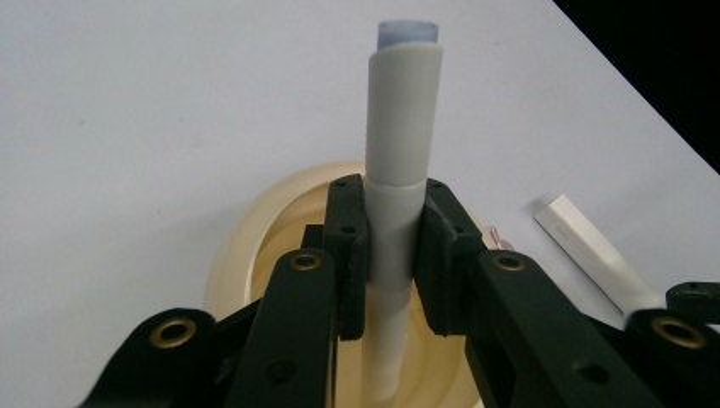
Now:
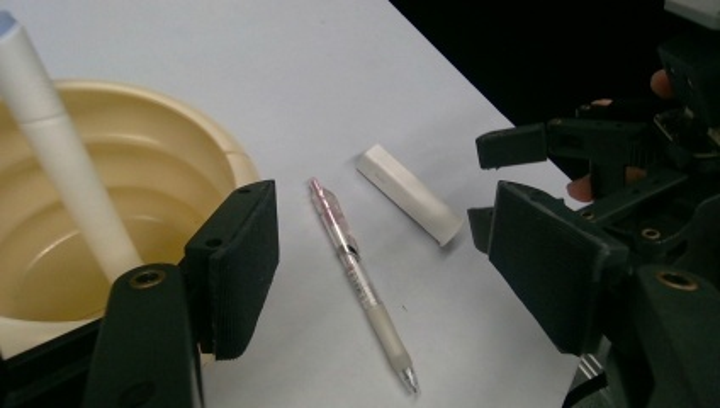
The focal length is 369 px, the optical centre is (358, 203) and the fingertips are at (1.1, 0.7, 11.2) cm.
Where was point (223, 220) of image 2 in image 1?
[549, 347]
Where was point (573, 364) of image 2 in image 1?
out of view
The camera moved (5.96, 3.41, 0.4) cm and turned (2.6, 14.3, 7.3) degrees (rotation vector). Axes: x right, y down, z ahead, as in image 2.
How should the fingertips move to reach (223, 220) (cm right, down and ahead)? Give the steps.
In image 1: (549, 347)
Lens distortion: small
With the camera's turn undone = (549, 347) rotated by (-2.6, -14.3, -7.3) degrees = (462, 334)
Shift in x = 462 - 223 = 239 px
Pixels from centre = 462 - 358 = 104 px
Depth = (focal length × move right - pixels from centre × move ahead) / shift = (369 × 5.96 - 104 × 0.4) / 239 = (2199.24 - 41.6) / 239 = 2157.64 / 239 = 9.0 cm
Right of the camera = (x - centre x) × depth / focal length = (223 - 358) × 9.0 / 369 = -3.3 cm
Down from the camera = (y - centre y) × depth / focal length = (220 - 203) × 9.0 / 369 = 0.4 cm
Offset = (right, down, depth) - fingertips = (-3.3, 0.4, 9.0) - (1.1, 0.7, 11.2) = (-4.4, -0.3, -2.2) cm
Between the fingers? maybe
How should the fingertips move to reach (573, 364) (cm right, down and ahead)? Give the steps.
In image 1: out of view, so can't triangulate
Depth by eye ≈ 27.1 cm
Right of the camera ≈ 16.0 cm
Down from the camera ≈ 12.0 cm
Offset = (right, down, depth) - fingertips = (16.0, 12.0, 27.1) - (1.1, 0.7, 11.2) = (14.9, 11.3, 15.9) cm
Between the fingers? no
